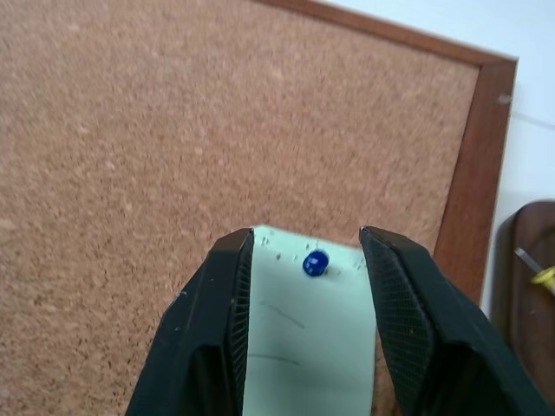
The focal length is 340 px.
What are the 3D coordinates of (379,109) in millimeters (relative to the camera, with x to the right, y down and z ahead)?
(51, -48, 163)

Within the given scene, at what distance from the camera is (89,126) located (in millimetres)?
147

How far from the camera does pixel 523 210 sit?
0.135m

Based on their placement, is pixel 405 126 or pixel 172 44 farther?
pixel 172 44

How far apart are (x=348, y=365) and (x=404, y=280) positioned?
44 millimetres

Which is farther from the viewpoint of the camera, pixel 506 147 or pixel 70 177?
pixel 506 147

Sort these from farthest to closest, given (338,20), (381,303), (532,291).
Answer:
(338,20) > (532,291) > (381,303)

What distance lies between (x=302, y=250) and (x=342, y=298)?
0.021 meters

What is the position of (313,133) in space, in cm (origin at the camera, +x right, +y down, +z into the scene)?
(1.8, -3.4, 15.2)

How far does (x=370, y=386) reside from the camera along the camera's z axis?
9.6 centimetres

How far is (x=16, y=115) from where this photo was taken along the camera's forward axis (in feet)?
0.486

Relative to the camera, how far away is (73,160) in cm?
13.6

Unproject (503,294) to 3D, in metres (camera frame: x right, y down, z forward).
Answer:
(0.082, 0.030, 0.120)

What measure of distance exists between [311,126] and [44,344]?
0.127 m

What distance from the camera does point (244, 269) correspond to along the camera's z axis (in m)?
0.081

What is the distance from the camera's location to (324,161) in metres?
0.143

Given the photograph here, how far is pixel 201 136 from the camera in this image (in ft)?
0.483

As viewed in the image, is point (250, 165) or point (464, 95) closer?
point (250, 165)

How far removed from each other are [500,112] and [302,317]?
0.141m

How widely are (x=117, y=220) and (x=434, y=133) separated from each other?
0.460 ft

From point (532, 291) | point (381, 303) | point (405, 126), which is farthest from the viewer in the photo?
point (405, 126)

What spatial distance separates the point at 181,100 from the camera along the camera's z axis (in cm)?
15.9
